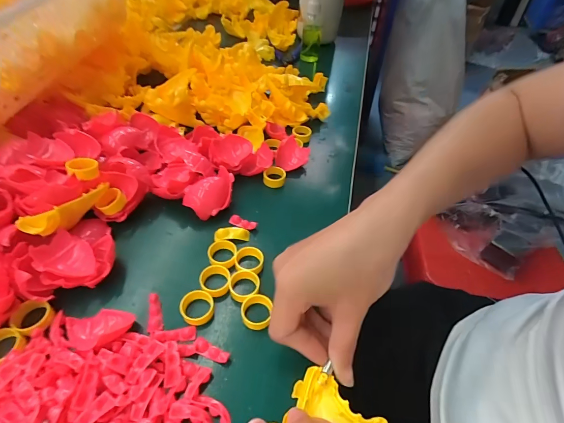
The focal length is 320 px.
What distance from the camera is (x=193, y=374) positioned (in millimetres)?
226

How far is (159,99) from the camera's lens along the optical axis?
0.396 metres

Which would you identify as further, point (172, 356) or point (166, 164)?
point (166, 164)

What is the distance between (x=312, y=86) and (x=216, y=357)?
37.8 centimetres

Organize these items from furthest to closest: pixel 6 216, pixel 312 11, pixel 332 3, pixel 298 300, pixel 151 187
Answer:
pixel 332 3, pixel 312 11, pixel 151 187, pixel 6 216, pixel 298 300

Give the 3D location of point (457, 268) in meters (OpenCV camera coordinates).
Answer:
(0.346, 0.113, 0.633)

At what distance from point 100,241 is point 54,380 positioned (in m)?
0.113

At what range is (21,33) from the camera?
12.06 inches

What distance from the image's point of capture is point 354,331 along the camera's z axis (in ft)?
0.696

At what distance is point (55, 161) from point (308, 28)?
501mm

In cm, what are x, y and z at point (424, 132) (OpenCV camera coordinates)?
(69.2, -38.1, 155.4)

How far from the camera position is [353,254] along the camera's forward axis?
197 mm

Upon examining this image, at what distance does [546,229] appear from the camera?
0.619 meters

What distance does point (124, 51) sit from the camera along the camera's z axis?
0.453m

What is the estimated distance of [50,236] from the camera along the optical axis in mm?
268

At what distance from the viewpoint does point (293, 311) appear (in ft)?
0.666

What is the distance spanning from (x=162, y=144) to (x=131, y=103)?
0.344ft

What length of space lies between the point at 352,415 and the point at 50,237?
0.270 metres

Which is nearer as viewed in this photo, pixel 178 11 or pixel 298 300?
pixel 298 300

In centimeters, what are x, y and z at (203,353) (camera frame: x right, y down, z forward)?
(-5.8, 10.5, 23.8)

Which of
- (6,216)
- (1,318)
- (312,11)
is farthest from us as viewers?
(312,11)

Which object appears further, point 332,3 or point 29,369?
point 332,3

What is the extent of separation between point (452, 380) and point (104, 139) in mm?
410
